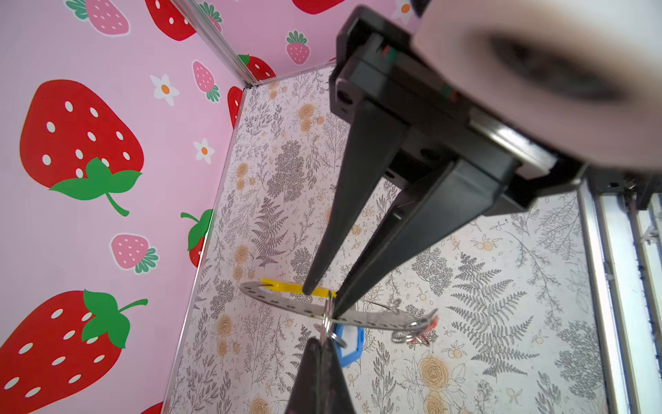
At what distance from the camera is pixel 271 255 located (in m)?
0.509

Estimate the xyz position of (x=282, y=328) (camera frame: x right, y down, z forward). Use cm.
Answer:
(-7.5, 20.1, 45.1)

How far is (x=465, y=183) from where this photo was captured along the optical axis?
0.081 metres

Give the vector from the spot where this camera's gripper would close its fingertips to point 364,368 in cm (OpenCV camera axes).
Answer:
(7.2, 17.8, 28.1)

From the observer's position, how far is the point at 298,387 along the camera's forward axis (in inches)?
2.67

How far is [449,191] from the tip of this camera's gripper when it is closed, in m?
0.077

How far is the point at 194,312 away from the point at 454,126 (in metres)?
0.632

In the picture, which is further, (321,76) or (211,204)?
(211,204)

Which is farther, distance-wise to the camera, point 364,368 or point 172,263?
point 172,263

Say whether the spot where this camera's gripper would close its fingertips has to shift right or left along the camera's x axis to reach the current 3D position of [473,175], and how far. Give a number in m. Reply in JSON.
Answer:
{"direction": "right", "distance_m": 0.054}

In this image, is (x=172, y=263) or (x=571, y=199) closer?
(x=571, y=199)

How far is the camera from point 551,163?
81 mm

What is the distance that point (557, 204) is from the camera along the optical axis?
335 millimetres

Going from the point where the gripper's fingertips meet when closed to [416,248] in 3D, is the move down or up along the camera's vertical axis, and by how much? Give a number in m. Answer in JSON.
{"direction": "up", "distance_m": 0.039}

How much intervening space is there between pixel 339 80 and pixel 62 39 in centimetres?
57.9

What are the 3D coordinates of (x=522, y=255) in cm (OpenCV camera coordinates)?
(29.3, 5.1, 33.5)

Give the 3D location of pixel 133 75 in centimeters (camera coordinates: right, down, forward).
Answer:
(-38.8, -27.6, 47.9)

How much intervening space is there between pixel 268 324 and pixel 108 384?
32.2cm

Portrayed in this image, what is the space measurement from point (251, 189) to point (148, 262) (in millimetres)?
267

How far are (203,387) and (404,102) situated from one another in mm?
612

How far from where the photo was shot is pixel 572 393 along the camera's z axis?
11.00 inches

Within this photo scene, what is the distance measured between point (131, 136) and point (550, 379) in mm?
786

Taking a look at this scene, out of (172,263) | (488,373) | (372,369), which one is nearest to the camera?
(488,373)

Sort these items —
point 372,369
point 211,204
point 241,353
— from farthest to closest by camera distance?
point 211,204 > point 241,353 > point 372,369

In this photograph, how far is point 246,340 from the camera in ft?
1.559

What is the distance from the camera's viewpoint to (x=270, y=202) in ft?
1.813

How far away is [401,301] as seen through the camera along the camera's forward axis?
38.1cm
